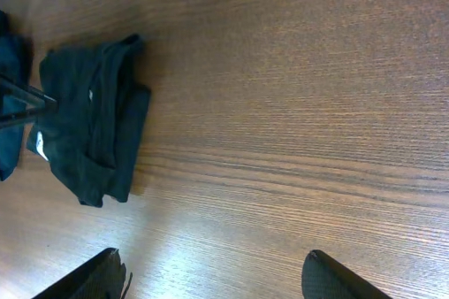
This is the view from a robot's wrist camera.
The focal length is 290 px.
Operator: Which border of the image, right or left, is farther from the small white tag at column 39, row 135?
Robot: Right
Operator: On which side of the small white tag at column 39, row 135, right or left as the camera sees it, should a brace go so it doesn't tip when the gripper pushes it sideways?
Robot: Left
